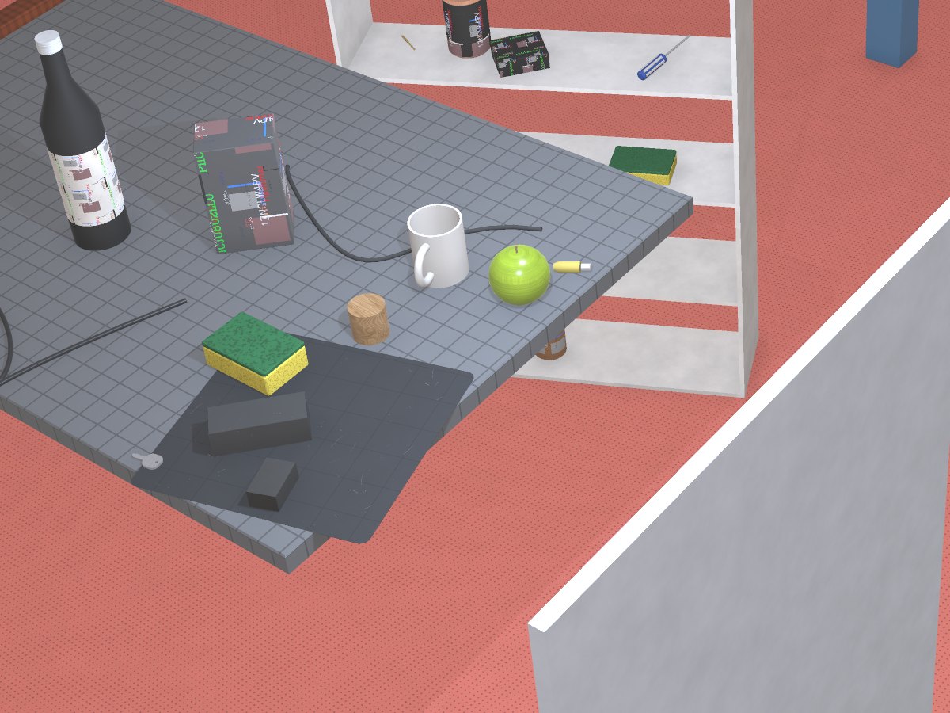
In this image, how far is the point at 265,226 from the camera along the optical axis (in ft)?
8.290

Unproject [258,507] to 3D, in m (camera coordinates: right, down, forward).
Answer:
(-0.239, 0.166, 2.182)

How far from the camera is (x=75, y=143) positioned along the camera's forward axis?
2477mm

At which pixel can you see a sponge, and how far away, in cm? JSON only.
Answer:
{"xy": [255, 353], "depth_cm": 233.0}

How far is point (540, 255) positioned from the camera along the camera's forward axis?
2379mm

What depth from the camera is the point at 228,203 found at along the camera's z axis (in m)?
2.500

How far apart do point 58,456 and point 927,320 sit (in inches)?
75.57

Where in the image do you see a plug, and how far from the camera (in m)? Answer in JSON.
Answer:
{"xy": [571, 267], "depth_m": 2.432}

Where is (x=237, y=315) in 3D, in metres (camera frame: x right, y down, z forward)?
(-0.286, -0.049, 2.389)

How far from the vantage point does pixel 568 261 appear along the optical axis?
2437mm

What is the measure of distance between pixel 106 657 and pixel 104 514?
346mm

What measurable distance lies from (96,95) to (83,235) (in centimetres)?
38.0

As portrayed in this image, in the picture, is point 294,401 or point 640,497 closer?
point 294,401

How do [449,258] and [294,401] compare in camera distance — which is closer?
[294,401]

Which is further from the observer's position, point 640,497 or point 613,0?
point 613,0

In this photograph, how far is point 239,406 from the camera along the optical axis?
226.2cm

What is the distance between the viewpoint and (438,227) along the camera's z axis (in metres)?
2.468

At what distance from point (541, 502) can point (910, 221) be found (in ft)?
3.421

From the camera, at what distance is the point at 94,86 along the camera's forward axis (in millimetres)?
2896
